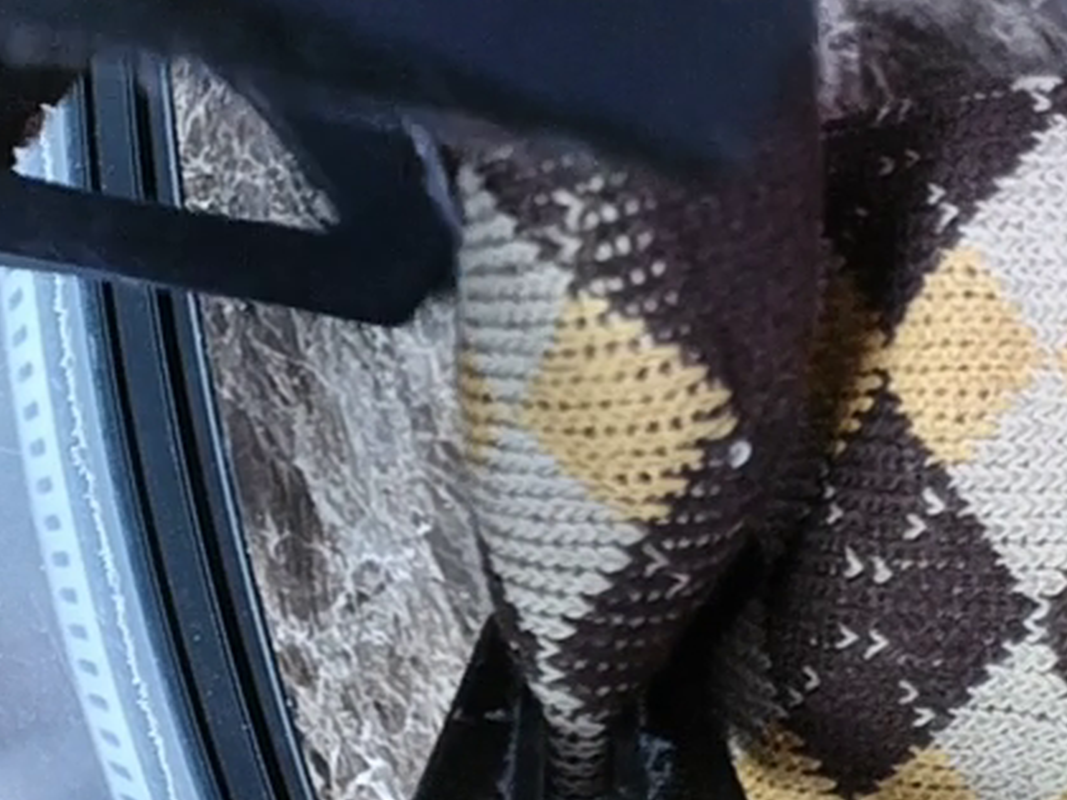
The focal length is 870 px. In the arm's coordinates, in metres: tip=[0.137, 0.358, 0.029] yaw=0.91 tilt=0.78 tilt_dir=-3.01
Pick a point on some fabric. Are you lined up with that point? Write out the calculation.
Fabric: pixel (1032, 361)
Where the gripper would land if it went straight down: (680, 600)
Offset right in the picture ≈ 0.039 m
Offset up in the picture ≈ 0.030 m
Picture right, in the arm's axes = (cos(yaw), sin(yaw)) = (cos(0.91), sin(0.91)) = (0.614, 0.790)
Picture up, in the arm's axes = (-sin(yaw), cos(yaw)) = (-0.790, 0.614)
Move = offset right × picture right + offset up × picture up = 0.039 × (0.614, 0.790) + 0.030 × (-0.790, 0.614) = (0.000, 0.049) m
Goal = tip + move = (0.137, 0.358) + (0.000, 0.049) = (0.137, 0.407) m
Distance to move = √(0.000² + 0.049²) = 0.049 m
Lined up (within 0.02 m)? 0.049 ≥ 0.02, so no
